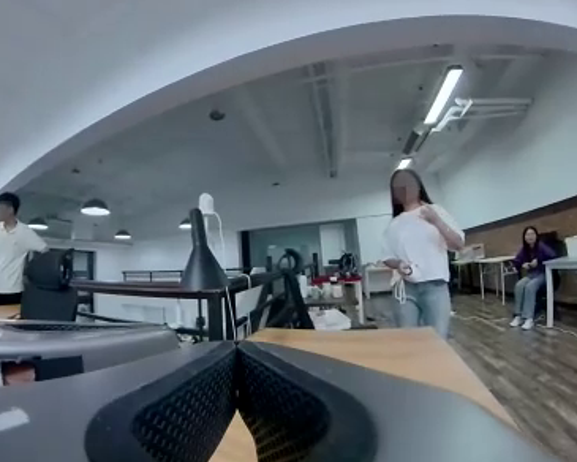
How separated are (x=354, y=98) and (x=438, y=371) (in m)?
3.665

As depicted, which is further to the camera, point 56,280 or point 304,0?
point 304,0

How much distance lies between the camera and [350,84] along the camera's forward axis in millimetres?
3034

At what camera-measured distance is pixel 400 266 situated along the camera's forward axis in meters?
1.375

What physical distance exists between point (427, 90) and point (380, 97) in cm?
74.3

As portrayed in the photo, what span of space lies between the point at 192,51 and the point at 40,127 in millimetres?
1965

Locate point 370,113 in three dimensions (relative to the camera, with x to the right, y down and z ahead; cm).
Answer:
(141.8, -191.3, 372.8)

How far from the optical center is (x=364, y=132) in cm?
428.1

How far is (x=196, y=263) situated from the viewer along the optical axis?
24.50 inches

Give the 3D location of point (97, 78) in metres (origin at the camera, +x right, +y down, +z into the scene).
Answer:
(-1.512, -1.266, 1.340)

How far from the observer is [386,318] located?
3702 millimetres

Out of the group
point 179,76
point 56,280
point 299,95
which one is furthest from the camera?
point 299,95

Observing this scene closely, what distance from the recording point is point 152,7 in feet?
4.271

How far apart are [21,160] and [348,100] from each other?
14.375 ft

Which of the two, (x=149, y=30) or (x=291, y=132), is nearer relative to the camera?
(x=149, y=30)

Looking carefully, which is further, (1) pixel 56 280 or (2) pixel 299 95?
(2) pixel 299 95

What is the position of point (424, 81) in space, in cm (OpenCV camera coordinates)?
(202.9, -206.5, 296.5)

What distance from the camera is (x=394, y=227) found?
1.504 metres

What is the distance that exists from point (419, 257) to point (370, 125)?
3468 mm

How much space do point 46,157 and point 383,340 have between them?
286.2 centimetres

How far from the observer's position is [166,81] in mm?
1148

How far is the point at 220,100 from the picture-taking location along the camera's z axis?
289.3 centimetres

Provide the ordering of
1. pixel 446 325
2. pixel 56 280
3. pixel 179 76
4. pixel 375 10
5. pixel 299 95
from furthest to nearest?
pixel 299 95, pixel 446 325, pixel 179 76, pixel 375 10, pixel 56 280
